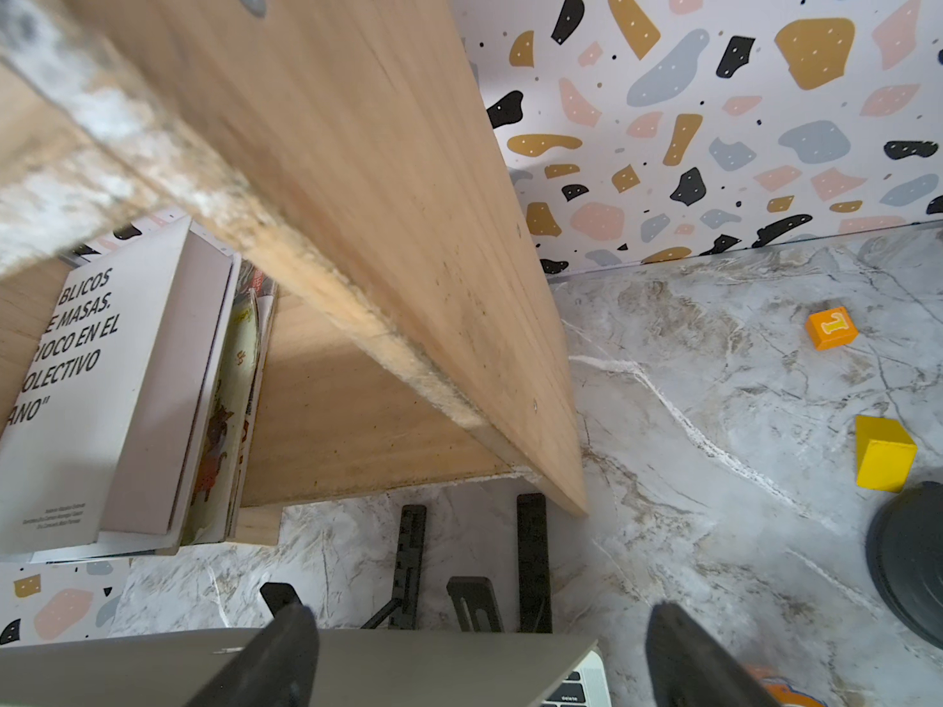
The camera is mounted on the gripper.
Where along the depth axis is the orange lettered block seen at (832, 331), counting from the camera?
39.1 centimetres
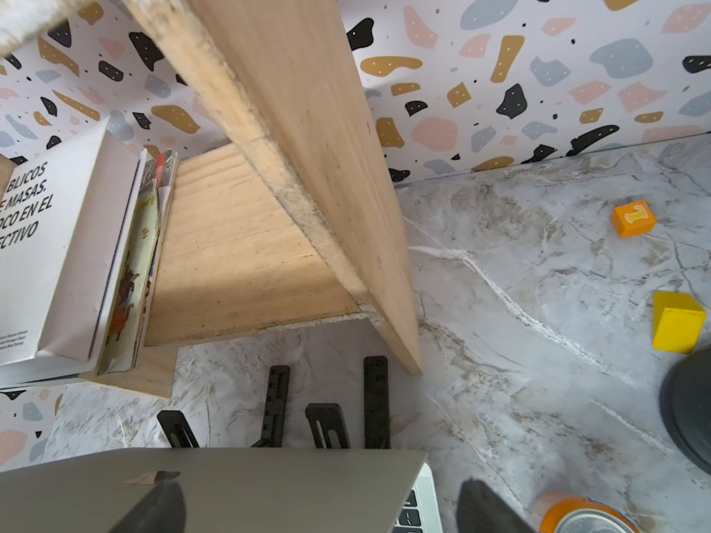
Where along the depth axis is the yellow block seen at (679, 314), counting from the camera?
33.4 centimetres
